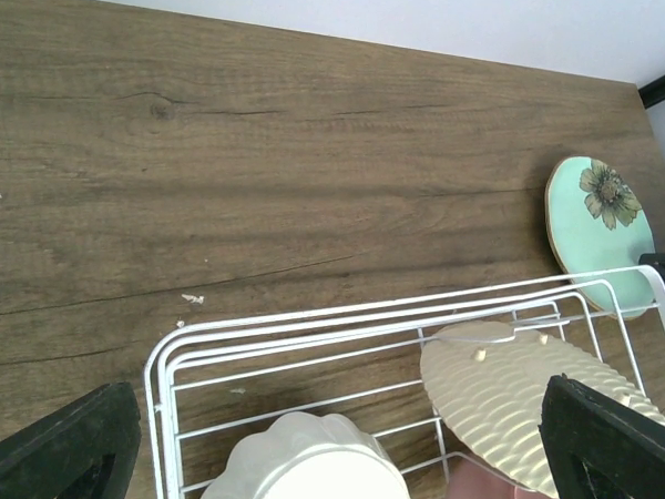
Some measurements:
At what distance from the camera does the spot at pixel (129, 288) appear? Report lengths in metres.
About 0.287 metres from the camera.
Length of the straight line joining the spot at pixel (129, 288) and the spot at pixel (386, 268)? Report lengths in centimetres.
That's roughly 20.5 centimetres.
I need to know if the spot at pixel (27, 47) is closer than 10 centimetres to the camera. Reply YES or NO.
NO.
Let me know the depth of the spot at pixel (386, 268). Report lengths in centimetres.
That's 38.1 centimetres.
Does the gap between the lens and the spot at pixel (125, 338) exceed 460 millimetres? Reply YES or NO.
NO.
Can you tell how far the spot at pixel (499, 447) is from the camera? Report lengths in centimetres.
Roughly 25.7 centimetres from the viewpoint.
